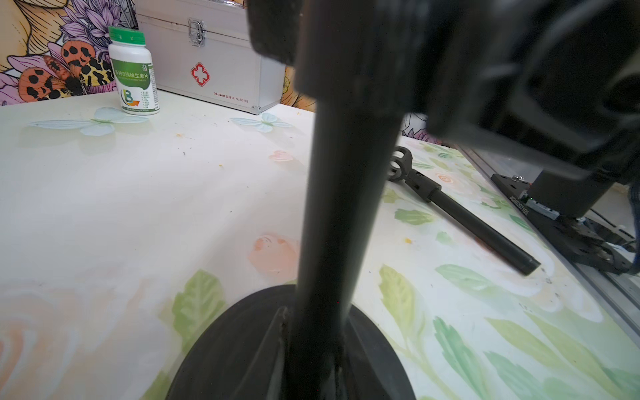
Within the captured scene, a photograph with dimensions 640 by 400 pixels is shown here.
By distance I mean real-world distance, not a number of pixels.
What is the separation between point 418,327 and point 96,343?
0.610 feet

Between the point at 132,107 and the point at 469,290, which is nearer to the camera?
the point at 469,290

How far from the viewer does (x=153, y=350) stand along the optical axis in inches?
4.56

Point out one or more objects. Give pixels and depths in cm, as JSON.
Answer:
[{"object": "silver first-aid case", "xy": [221, 70], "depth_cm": 43.6}, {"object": "green-capped white bottle", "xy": [133, 72], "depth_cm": 32.5}]

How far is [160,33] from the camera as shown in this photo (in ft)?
1.41

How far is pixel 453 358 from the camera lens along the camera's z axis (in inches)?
5.47

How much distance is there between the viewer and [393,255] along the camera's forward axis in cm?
20.3

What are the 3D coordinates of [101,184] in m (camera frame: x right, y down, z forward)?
(-0.200, -0.008, 0.211)

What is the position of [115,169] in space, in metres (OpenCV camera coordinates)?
(-0.208, -0.024, 0.235)

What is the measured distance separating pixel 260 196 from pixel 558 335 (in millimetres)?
269

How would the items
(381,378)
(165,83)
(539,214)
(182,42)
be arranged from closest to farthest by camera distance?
(381,378), (539,214), (182,42), (165,83)

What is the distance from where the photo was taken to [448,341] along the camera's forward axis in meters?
0.15

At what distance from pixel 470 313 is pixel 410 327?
0.184 ft

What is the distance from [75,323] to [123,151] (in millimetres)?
207

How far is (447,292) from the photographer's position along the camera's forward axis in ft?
0.59

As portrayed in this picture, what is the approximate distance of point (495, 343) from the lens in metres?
0.15

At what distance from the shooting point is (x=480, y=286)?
19.3 cm

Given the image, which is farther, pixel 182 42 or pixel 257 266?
pixel 182 42
